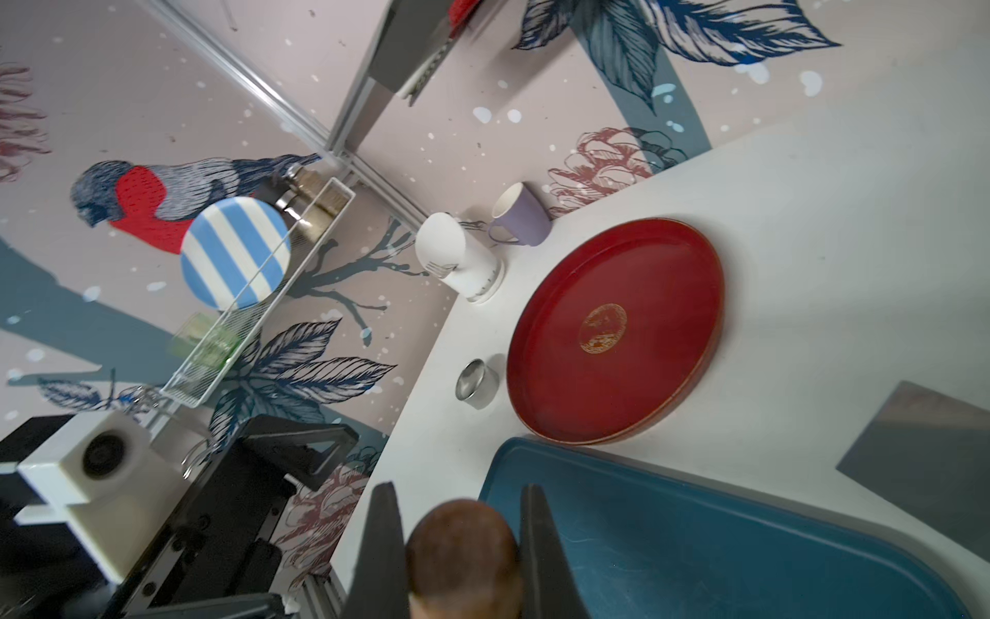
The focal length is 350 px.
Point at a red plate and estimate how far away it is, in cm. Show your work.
Position in the image: (620, 323)
Edge pixels: (526, 425), (709, 242)
Size in pixels = sqrt((709 - 526)**2 + (425 - 242)**2) = 259 px
Physical size ~ 29.2 cm
Depth = focal length * physical size / size in pixels = 350 * 29.2 / 259 = 39.5 cm
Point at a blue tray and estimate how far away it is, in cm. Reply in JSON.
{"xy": [675, 549], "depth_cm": 26.9}
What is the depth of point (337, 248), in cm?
79.8
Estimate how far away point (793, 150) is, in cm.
39.0
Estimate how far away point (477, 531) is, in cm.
7.9
